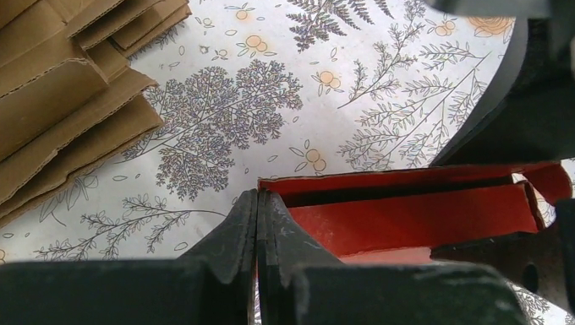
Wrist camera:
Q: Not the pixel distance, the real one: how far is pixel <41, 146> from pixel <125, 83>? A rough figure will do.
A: about 2 inches
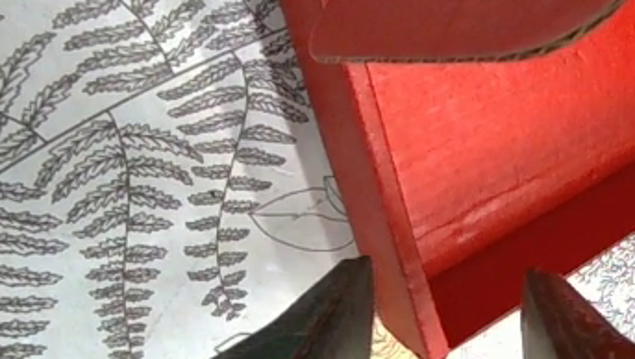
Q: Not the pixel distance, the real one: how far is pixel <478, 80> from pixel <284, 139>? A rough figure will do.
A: about 2 inches
